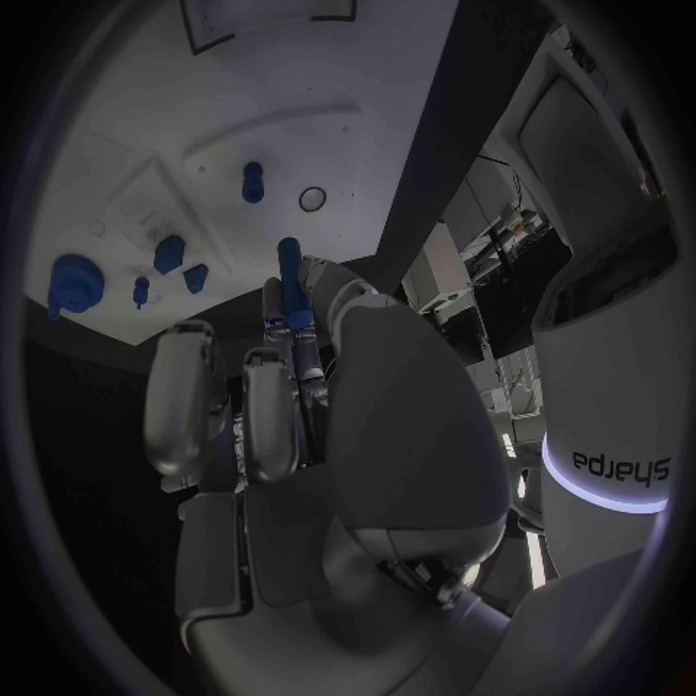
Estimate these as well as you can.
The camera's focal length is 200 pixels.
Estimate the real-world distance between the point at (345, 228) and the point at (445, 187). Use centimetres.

roughly 11.9 cm

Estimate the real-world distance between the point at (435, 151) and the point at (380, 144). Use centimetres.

roughly 5.7 cm

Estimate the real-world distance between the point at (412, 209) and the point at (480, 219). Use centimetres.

roughly 87.2 cm

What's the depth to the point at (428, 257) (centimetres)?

roughly 127.2 cm

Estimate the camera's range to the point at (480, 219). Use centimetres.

roughly 72.6 cm

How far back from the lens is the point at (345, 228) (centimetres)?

roughly 18.6 cm

